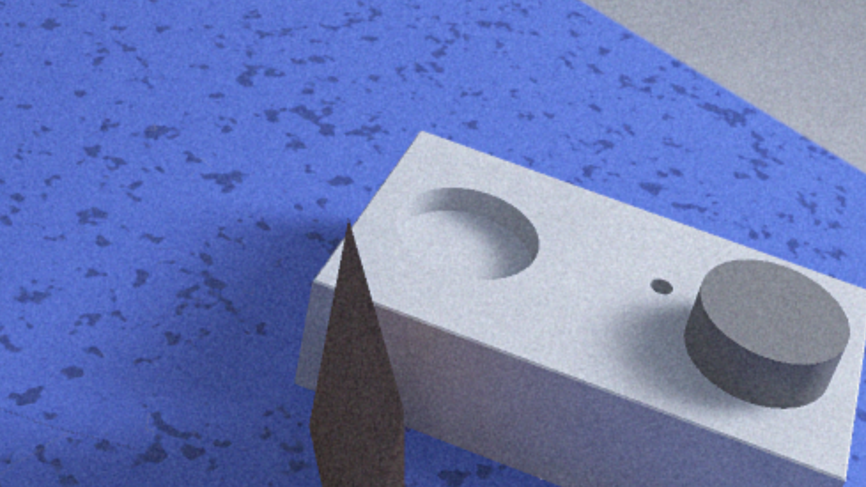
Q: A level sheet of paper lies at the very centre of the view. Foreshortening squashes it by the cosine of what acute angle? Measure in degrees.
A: 52
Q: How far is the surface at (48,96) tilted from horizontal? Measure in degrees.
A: 0
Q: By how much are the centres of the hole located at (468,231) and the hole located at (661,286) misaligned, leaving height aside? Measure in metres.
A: 0.049
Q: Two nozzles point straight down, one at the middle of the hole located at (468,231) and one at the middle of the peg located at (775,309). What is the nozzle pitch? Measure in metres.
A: 0.075
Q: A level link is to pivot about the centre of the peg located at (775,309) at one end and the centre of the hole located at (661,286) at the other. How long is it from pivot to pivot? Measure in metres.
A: 0.029
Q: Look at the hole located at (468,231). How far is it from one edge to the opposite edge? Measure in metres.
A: 0.036
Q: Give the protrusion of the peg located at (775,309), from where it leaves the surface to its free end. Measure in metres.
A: 0.014
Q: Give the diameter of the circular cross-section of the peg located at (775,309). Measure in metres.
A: 0.036
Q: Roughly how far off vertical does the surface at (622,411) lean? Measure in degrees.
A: 0
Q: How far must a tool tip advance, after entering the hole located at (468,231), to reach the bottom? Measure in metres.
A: 0.008
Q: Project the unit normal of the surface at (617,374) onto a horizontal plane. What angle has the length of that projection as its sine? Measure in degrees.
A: 0
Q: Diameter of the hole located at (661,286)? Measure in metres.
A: 0.006
